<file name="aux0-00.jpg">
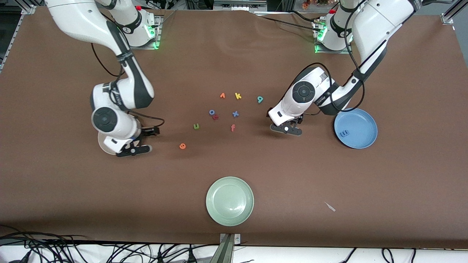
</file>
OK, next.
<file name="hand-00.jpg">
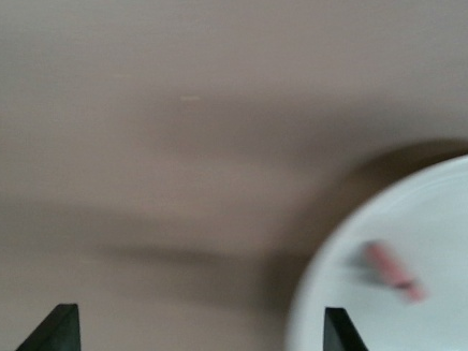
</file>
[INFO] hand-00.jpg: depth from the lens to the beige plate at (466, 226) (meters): 0.222
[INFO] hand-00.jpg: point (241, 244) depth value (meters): 0.225
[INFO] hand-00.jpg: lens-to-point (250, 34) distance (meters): 0.191
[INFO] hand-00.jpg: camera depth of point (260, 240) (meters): 0.225
